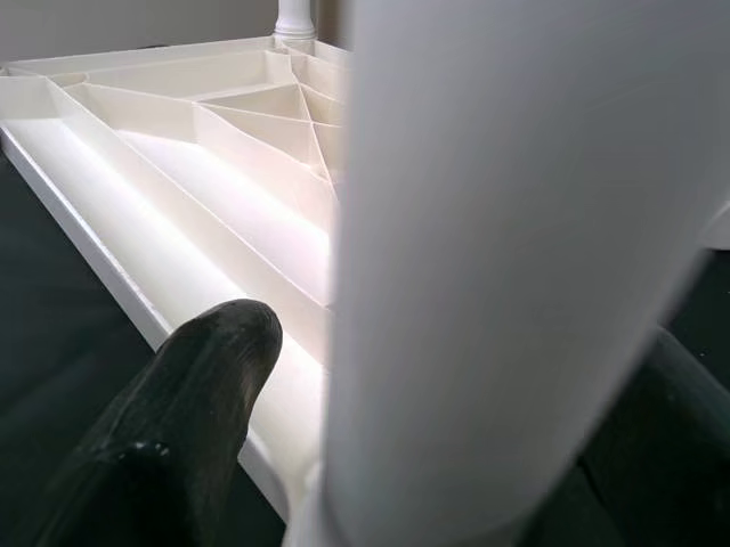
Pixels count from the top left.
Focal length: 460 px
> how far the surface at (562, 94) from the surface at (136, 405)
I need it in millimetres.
Around 67 millimeters.
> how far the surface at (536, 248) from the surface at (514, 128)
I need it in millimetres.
Around 16 millimeters.
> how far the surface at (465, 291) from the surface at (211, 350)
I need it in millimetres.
Around 39 millimeters.
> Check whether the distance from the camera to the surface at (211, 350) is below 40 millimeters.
no
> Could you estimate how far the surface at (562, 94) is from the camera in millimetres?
I'd say 57 millimeters.
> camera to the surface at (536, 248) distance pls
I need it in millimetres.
Around 60 millimeters.
